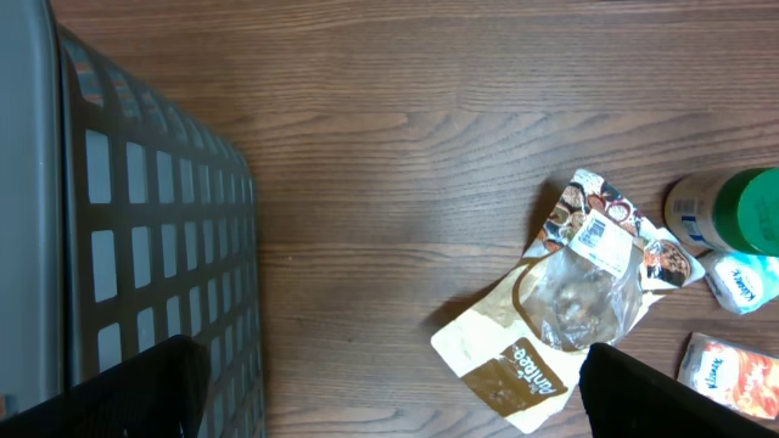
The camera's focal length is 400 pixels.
Say whether the white label at (601,242) is less than 70cm from the pincer tips. yes
Determine the left-right offset of the green-lidded jar at (723,201) from the fingertips. [cm] right: 24.9cm
What's the distance from my viewpoint to the green-lidded jar at (723,201)? [cm] approximately 29.2cm
